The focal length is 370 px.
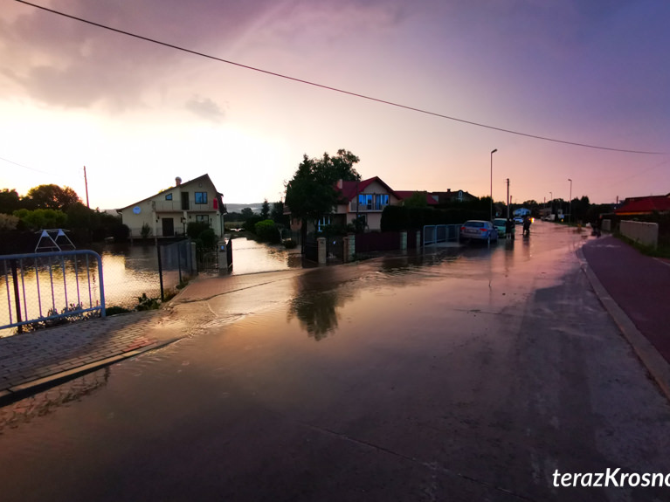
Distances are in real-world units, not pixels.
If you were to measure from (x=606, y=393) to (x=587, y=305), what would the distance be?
16.2 feet

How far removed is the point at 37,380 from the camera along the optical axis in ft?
14.8

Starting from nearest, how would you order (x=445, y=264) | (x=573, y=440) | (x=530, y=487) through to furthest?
(x=530, y=487) → (x=573, y=440) → (x=445, y=264)

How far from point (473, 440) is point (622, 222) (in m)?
39.5

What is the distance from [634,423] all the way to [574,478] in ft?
4.03

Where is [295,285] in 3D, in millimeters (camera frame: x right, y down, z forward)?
(-1240, 1071, 11488)

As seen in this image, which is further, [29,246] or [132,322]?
[29,246]

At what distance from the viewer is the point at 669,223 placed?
24474 mm

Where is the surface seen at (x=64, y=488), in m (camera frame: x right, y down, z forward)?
(-2.05, 1.80, 2.76)

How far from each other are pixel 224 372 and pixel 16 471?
2169mm

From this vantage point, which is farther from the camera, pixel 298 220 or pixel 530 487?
pixel 298 220

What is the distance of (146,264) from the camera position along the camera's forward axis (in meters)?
18.9

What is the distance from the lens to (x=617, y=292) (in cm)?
942

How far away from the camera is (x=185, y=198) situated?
140 ft

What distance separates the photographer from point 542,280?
11457 millimetres

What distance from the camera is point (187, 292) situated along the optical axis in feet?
34.3

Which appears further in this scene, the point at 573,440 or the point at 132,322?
the point at 132,322

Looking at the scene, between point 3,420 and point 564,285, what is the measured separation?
12.1 m

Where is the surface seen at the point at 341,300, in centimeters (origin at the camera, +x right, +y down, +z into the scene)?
(15, 123, 906)

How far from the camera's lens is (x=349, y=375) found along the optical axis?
4637 mm

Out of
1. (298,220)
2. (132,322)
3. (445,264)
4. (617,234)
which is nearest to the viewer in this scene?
(132,322)

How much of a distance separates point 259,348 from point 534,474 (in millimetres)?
3955

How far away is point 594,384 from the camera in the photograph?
169 inches
